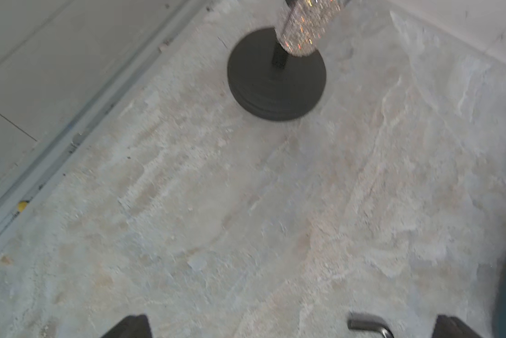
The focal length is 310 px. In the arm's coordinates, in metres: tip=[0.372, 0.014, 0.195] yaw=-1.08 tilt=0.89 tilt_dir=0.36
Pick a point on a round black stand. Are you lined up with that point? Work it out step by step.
Round black stand: at (276, 73)
Where the gripper would land if lowered straight down: (259, 308)
Gap right in the image: about 0.008 m
Gap up in the image: about 0.214 m
Image right, in the arm's axes = (cos(yaw), sin(yaw)) = (cos(-1.08), sin(-1.08)) = (0.471, -0.882)
Image up, in the arm's axes = (-sin(yaw), cos(yaw)) = (0.882, 0.471)
Move = gap right * image right + gap up * image up = 0.008 * (0.471, -0.882) + 0.214 * (0.882, 0.471) = (0.193, 0.094) m
Target = tip + move = (0.372, 0.014) + (0.193, 0.094) = (0.565, 0.108) m
Distance to move = sqrt(0.193^2 + 0.094^2) = 0.215 m
Lined up (within 0.02 m)? 0.215 >= 0.02, so no
